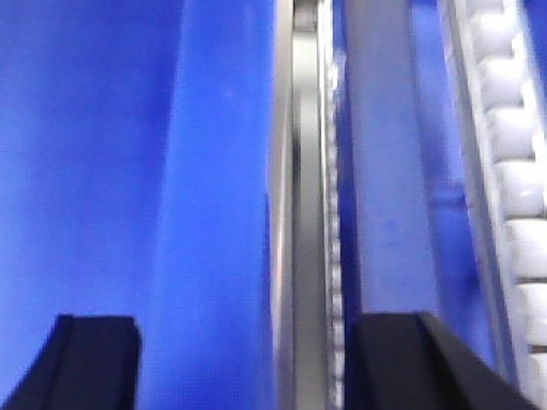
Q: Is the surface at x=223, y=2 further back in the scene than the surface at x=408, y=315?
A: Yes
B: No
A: A
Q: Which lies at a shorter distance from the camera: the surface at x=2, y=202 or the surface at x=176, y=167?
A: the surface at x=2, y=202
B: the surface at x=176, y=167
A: B
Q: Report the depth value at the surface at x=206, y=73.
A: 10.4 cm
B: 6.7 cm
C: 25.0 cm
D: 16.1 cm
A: D
